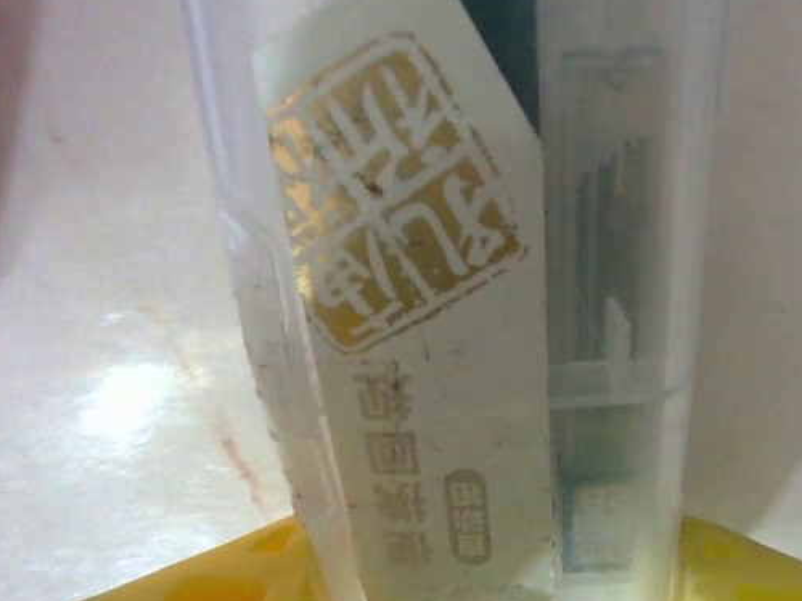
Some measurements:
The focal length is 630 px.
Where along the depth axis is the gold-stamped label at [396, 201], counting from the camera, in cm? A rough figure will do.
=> ~7 centimetres
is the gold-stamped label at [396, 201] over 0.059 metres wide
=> no
